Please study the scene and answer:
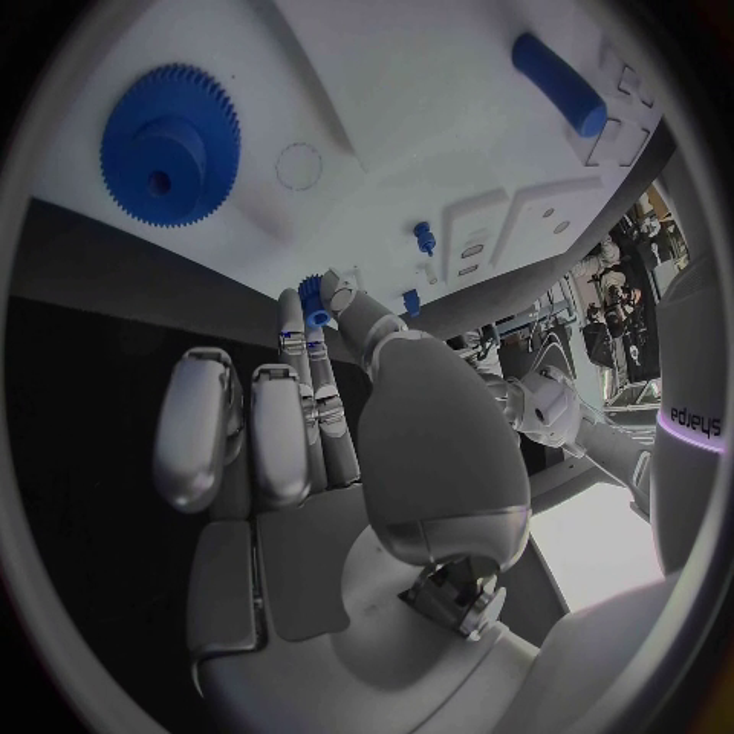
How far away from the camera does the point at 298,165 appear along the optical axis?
8.0cm

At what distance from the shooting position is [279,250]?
128mm

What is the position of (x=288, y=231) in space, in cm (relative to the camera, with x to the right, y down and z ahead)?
(-4.7, -6.9, 11.7)

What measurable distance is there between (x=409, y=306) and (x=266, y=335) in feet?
0.62

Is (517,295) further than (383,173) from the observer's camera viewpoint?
Yes

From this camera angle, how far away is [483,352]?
4.663 feet

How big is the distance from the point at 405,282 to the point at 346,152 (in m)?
0.15

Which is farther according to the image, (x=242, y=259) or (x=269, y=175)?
(x=242, y=259)

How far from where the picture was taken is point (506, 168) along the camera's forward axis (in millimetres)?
95

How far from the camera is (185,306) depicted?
0.14 meters

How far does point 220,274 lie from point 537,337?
1.69 metres

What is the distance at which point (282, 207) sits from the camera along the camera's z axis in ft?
0.33

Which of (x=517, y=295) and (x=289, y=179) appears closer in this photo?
(x=289, y=179)

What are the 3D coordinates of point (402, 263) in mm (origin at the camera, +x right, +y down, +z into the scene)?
(40, -79, 188)

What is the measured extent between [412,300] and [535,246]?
0.17 metres

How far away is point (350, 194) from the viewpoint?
10.5 cm

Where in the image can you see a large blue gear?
(168, 146)

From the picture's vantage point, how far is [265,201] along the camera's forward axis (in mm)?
91
